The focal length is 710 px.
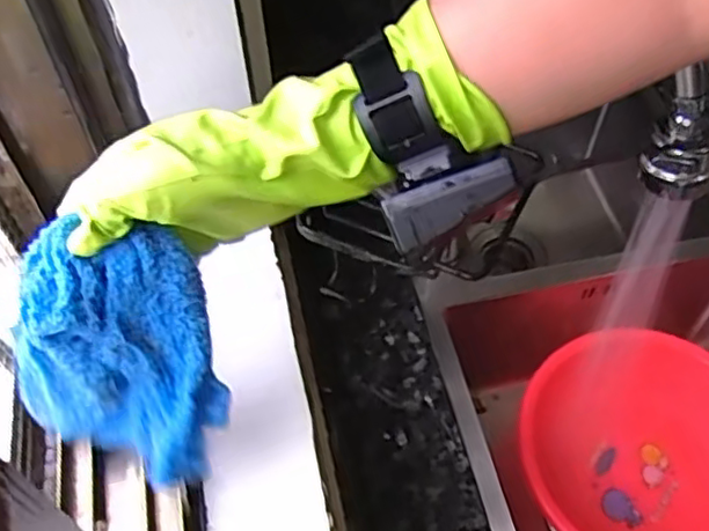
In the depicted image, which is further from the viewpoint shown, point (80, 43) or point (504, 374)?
point (504, 374)

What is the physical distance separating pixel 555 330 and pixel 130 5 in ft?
1.908

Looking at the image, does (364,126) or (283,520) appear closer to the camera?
(364,126)

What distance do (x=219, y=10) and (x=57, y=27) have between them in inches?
3.71

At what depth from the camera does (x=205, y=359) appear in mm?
397

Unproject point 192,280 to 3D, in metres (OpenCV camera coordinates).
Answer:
(-0.083, 0.008, 0.383)

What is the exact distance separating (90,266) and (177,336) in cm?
5.7

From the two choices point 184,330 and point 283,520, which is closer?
point 184,330

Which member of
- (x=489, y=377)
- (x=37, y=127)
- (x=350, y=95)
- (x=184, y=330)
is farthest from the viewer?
(x=489, y=377)

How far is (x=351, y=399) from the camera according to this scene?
26.31 inches

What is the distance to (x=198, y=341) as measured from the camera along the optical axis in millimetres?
393

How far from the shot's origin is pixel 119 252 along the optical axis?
0.366 metres

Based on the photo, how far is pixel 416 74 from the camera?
1.098 ft

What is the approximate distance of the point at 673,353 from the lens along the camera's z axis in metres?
0.782

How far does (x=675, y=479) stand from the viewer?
798 mm

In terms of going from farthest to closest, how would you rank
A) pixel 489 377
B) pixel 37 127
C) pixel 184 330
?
1. pixel 489 377
2. pixel 37 127
3. pixel 184 330

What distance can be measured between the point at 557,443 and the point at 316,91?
1.969ft

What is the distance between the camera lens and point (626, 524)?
762 mm

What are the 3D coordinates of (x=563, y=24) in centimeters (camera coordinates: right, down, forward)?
(9.1, -10.5, 30.5)

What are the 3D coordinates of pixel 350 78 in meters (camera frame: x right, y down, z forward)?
(-0.001, -0.089, 0.345)

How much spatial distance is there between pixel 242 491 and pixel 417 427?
21.8 cm

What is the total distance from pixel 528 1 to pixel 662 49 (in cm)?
6.6

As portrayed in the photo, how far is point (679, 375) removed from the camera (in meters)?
0.790
